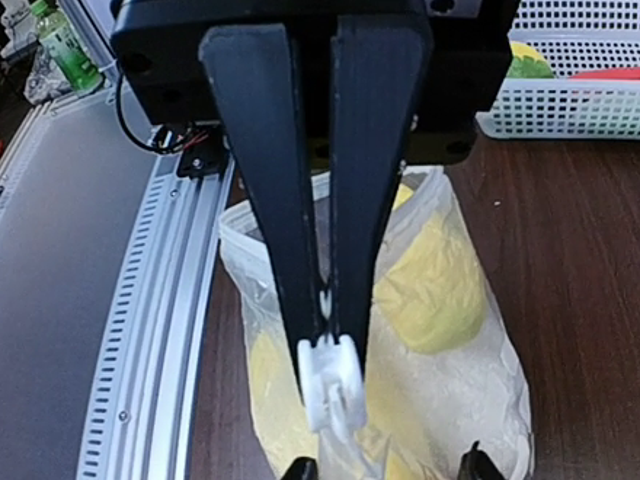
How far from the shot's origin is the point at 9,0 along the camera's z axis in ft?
3.682

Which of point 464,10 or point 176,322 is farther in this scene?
point 176,322

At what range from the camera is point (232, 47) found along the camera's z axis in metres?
0.092

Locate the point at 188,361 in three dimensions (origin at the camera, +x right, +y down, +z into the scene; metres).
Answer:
(-0.126, 0.115, 0.450)

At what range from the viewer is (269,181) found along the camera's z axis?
9.2cm

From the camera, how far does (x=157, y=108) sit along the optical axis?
5.09 inches

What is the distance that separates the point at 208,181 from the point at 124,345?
22.0 cm

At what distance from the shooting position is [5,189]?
78.0 cm

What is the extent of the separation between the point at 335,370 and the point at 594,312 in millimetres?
338

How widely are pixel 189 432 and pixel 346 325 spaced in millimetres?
370

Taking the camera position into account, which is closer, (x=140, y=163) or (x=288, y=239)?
(x=288, y=239)

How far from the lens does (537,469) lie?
30.0 centimetres

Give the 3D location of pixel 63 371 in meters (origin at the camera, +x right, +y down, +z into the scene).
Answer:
(-0.289, 0.148, 0.492)

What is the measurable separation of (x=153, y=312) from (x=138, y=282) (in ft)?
0.163

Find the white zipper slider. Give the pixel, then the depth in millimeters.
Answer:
(332, 390), 90 millimeters

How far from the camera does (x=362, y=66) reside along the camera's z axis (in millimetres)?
91

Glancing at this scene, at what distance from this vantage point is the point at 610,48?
1.664ft

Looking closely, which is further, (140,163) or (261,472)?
(140,163)
